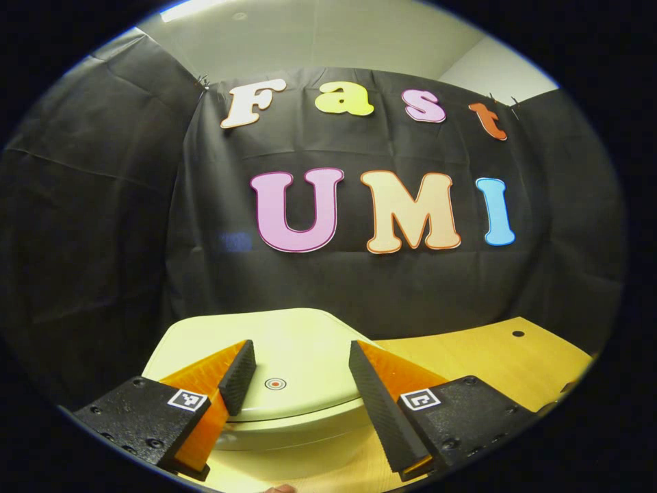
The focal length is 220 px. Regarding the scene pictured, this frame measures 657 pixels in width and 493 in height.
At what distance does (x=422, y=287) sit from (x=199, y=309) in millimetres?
769

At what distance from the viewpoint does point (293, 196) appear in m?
0.640

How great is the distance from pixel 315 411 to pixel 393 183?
675mm

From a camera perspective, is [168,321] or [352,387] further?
[168,321]

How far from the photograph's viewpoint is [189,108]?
583 millimetres

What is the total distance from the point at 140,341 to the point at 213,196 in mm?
603

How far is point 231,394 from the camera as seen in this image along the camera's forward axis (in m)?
0.080

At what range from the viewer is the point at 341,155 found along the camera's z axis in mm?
635

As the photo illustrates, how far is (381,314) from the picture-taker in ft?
2.145

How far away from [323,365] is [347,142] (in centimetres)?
70.3

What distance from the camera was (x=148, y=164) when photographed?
45.2 cm

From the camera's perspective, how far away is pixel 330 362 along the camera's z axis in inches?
5.85

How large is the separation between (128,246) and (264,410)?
2.014 ft

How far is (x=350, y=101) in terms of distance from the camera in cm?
64.8

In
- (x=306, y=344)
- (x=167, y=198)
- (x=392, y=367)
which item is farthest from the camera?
(x=167, y=198)

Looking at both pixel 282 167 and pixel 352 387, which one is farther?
pixel 282 167

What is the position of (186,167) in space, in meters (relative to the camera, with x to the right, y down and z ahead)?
(-0.515, -0.340, 0.626)

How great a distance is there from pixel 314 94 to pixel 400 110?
13.24 inches

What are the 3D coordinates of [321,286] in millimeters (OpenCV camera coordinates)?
(-18, 139, 654)

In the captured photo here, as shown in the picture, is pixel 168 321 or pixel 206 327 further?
pixel 168 321

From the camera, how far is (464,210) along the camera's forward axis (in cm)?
63.5

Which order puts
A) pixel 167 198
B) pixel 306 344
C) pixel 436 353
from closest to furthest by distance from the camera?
pixel 306 344
pixel 436 353
pixel 167 198

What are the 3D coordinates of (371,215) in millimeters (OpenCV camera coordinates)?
(130, -106, 639)
